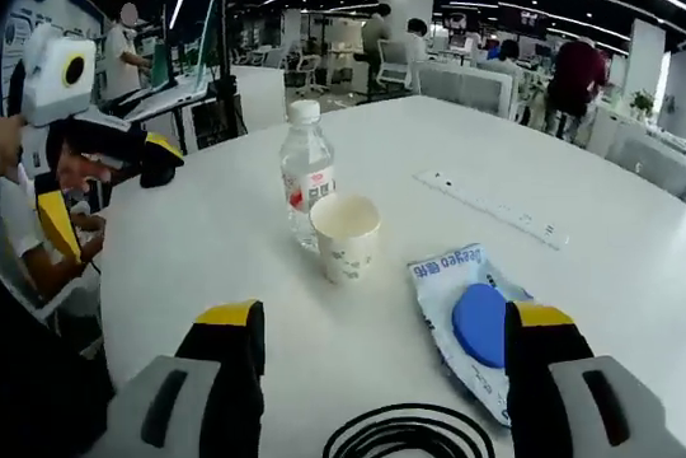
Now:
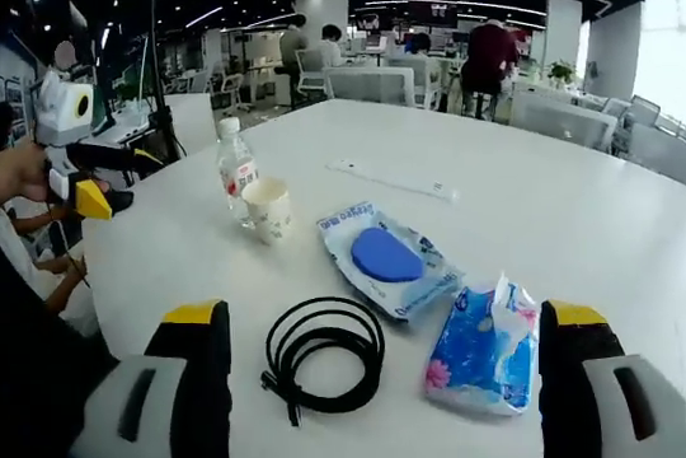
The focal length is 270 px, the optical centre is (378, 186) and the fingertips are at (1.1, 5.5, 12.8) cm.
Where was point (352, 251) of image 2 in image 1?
[453, 317]
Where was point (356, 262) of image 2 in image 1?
[457, 336]
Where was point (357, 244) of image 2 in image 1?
[460, 308]
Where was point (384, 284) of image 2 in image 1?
[491, 372]
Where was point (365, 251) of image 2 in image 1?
[469, 319]
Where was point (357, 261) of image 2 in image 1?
[459, 334]
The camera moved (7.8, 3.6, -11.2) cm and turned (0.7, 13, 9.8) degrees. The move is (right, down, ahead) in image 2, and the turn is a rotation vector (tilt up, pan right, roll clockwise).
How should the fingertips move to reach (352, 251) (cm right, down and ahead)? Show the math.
Match in image 1: (453, 317)
Lens distortion: too large to triangulate
Depth: about 36.6 cm
Right of the camera = (x - centre x) * depth / focal length = (352 - 378) * 36.6 / 270 = -3.5 cm
Down from the camera = (y - centre y) * depth / focal length = (251 - 186) * 36.6 / 270 = 8.8 cm
From the fingertips = (right, down, depth) - fingertips = (-3.5, 8.8, 36.6) - (1.1, 5.5, 12.8) = (-4.6, 3.3, 23.8) cm
Is that point where the fingertips would close? no
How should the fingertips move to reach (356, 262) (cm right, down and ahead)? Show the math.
Match in image 1: (457, 336)
Lens distortion: too large to triangulate
Depth: about 35.3 cm
Right of the camera: about -3.0 cm
Down from the camera: about 10.2 cm
From the fingertips = (right, down, depth) - fingertips = (-3.0, 10.2, 35.3) - (1.1, 5.5, 12.8) = (-4.1, 4.7, 22.5) cm
Is that point where the fingertips would close? no
